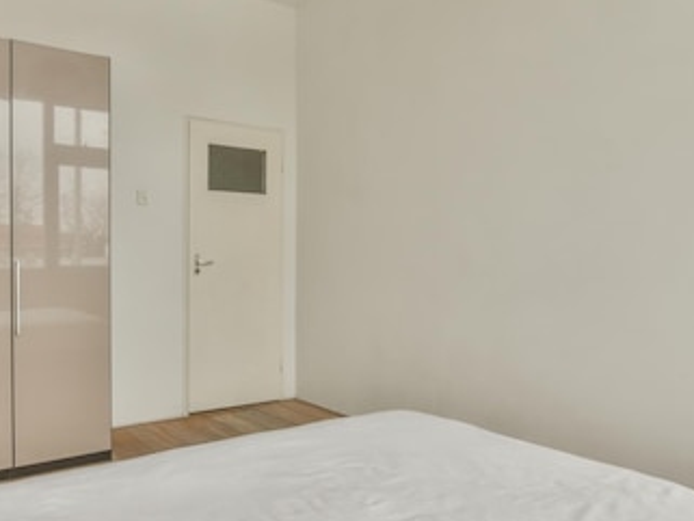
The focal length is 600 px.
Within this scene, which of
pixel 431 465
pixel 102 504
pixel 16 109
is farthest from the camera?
pixel 16 109

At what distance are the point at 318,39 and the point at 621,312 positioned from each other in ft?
9.10

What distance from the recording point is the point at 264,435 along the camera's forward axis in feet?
6.05

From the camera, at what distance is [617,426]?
8.93ft

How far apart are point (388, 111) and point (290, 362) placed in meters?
1.98

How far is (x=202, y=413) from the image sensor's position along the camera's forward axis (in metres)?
4.05

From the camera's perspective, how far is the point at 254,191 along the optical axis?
4.31 m

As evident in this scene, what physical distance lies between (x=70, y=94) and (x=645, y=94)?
269cm

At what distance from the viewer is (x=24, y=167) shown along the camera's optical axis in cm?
285

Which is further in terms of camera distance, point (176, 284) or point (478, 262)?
point (176, 284)

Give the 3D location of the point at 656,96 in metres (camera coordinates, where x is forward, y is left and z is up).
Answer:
(2.59, -1.22, 0.66)

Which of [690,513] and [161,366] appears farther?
[161,366]

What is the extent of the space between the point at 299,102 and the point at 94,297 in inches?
87.3

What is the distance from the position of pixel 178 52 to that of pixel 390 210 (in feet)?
5.79

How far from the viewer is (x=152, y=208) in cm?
381

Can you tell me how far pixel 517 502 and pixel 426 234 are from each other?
2.20 metres

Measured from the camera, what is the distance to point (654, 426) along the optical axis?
261 cm

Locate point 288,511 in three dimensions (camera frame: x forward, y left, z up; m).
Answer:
(1.33, 0.14, -0.56)

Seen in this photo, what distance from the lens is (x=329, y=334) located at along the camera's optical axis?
14.0ft

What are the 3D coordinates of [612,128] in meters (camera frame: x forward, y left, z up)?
(2.72, -1.11, 0.57)

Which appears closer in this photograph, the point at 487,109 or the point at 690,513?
the point at 690,513

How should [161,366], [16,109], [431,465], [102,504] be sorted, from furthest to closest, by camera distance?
[161,366] → [16,109] → [431,465] → [102,504]

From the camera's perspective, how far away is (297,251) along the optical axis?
14.9ft
